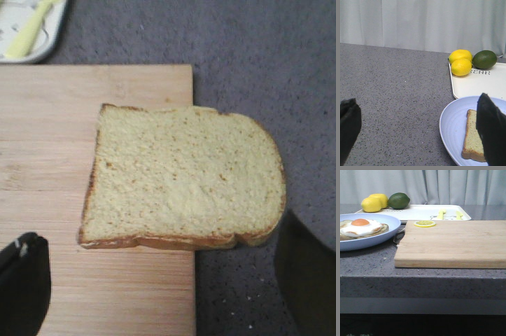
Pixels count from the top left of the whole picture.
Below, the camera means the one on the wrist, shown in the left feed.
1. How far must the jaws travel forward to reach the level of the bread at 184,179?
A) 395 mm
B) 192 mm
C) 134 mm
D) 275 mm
C) 134 mm
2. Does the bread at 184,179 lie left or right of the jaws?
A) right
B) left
A) right
